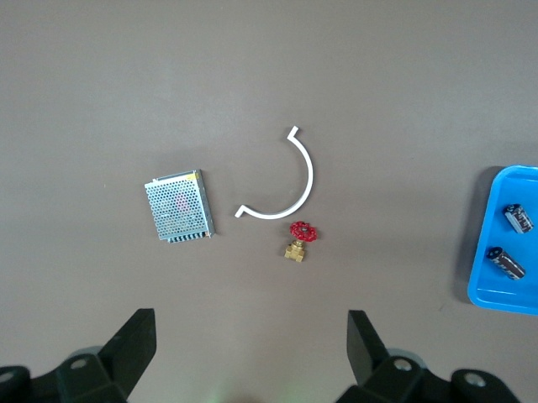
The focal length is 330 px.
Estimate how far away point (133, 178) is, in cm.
63.9
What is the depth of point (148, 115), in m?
0.615
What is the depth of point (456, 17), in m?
0.544
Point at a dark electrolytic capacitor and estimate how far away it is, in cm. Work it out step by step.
Pixel: (496, 255)
Edge pixels: (490, 249), (522, 277)
Apparent span = √((522 - 490)² + (277 - 249)²) = 43 px
Real span ≈ 7.2 cm
Depth = focal length × real span / apparent span = 330 × 7.2 / 43 = 55.3 cm
